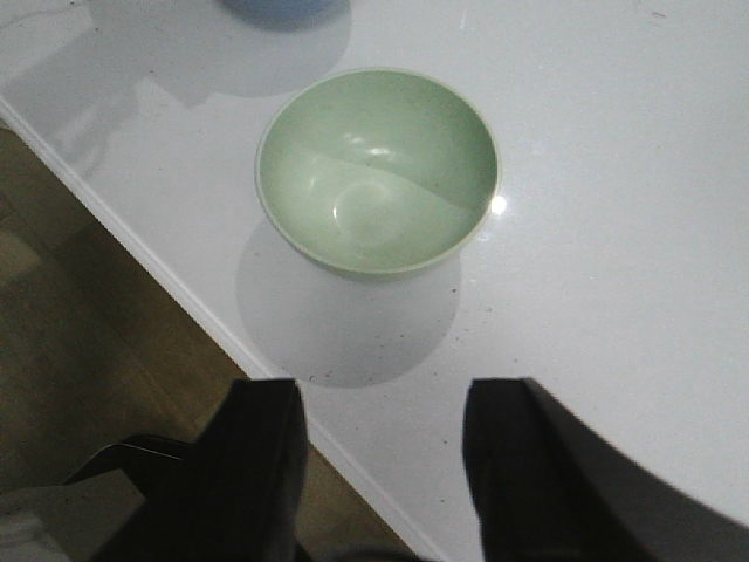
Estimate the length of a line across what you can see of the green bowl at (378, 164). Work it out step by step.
Real span ≈ 12.8 cm
Edges: (256, 171), (497, 171)
Apparent span = 497 - 256 = 241 px
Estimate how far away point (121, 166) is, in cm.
38.5
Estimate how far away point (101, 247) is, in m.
1.21
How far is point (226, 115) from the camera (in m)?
0.40
